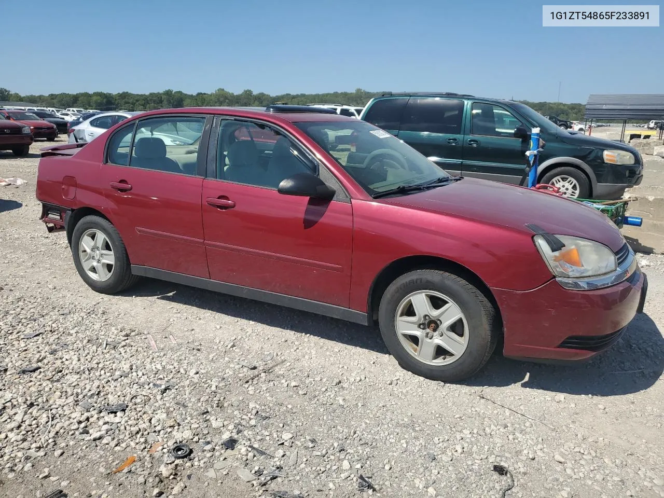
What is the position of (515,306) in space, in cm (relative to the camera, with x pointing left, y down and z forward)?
(-110, 34, 321)

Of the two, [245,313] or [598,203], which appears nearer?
[245,313]

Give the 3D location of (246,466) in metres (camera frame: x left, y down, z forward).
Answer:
(0.43, 1.10, 2.72)

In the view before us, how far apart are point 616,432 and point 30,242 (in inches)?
273

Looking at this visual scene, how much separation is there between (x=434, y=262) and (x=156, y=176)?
8.01 feet

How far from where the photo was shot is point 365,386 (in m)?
3.53

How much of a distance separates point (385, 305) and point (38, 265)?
436 cm

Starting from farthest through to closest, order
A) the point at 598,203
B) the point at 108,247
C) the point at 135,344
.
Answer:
1. the point at 598,203
2. the point at 108,247
3. the point at 135,344

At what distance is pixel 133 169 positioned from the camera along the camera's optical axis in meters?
4.64

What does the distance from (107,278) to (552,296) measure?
3833 mm

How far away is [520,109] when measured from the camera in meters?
8.90

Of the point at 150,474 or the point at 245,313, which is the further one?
the point at 245,313

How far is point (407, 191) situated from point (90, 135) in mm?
14962

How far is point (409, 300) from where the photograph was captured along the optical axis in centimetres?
351

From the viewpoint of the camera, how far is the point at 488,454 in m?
2.84

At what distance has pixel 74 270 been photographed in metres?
5.86

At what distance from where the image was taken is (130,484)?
258 centimetres

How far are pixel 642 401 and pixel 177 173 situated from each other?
3720 millimetres

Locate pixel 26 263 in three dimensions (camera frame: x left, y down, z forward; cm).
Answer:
(345, 17, 609)

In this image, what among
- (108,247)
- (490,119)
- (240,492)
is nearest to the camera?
(240,492)

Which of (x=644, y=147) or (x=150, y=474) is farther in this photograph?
(x=644, y=147)

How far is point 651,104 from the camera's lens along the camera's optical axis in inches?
1104

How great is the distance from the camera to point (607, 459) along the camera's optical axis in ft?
9.16
